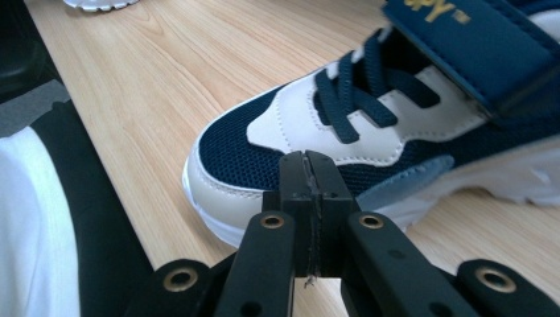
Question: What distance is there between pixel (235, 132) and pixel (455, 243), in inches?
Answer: Roughly 4.6 inches

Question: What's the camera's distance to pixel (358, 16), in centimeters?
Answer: Roughly 26.0 centimeters

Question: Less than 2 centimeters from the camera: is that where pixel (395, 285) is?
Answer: No

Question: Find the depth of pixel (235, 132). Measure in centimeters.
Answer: Roughly 13.7 centimeters

